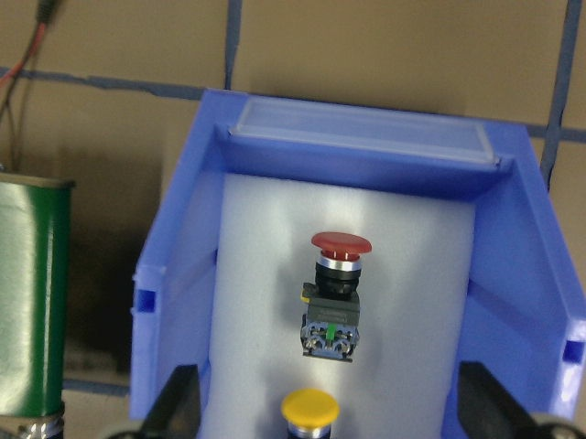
| the red button seen at [339, 246] alignment move from the gripper axis (inches; count right and down as positive) | 0.6, -1.2 |
| forward distance from the fingertips along the gripper's axis to the yellow button seen at [309, 409] (inches) | 4.4 |
| EE-frame vertical error the yellow button seen at [309, 409] (inches; use signs: + is down) | 3.1 |
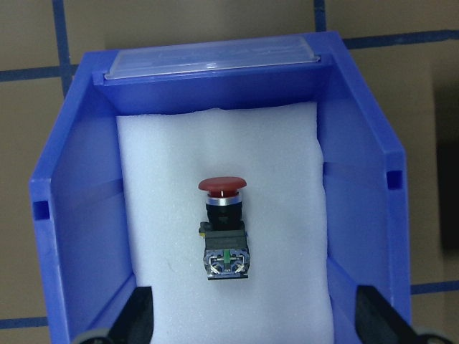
| the red button alignment move from the gripper axis (inches; positive means right and down) | -0.8, -1.4 |
| forward distance from the fingertips along the gripper's axis to the red button (inches) | 3.8 |
